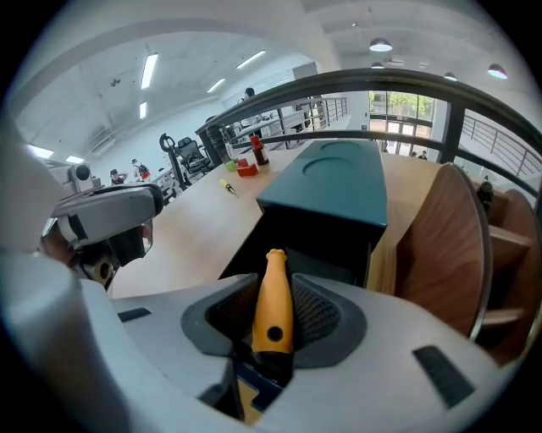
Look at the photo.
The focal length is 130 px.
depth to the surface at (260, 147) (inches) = 15.8
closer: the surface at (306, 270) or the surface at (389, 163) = surface at (306, 270)
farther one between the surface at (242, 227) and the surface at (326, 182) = surface at (242, 227)
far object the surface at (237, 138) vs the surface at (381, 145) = surface at (381, 145)
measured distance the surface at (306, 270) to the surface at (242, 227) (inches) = 5.5
